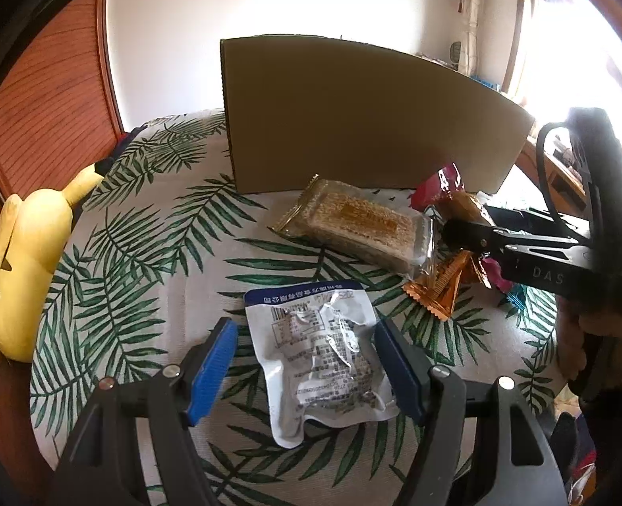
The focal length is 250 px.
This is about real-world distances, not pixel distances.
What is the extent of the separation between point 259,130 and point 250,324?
122mm

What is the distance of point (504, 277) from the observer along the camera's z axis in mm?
108

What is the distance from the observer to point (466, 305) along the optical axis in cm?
14.1

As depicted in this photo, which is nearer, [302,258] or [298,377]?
[298,377]

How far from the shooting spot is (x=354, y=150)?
172 millimetres

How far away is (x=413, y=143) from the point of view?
17.3 cm

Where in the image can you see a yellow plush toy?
(27, 257)

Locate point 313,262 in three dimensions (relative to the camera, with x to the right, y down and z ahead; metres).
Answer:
(0.001, 0.006, 0.153)

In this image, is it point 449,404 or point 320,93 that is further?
point 320,93

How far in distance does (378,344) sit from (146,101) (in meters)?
2.256

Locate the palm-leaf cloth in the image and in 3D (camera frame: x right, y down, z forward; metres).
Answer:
[150, 233], at (-0.122, -0.015, 0.157)

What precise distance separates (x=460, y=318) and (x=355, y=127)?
0.149 meters

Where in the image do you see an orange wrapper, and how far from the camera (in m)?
(440,289), 0.130 m

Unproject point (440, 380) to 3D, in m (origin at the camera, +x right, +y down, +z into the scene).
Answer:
(0.045, 0.043, 0.067)

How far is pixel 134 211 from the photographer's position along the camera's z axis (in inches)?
6.73

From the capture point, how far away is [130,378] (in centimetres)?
9.1

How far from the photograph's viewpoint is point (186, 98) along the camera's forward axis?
4.863 feet

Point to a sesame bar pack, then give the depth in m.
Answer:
(361, 229), 0.149 m

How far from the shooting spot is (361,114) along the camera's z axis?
0.484ft

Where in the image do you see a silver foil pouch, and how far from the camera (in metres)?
(321, 361), 0.101 metres

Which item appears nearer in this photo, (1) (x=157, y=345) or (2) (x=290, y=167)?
(1) (x=157, y=345)

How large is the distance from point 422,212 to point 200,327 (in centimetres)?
17.5
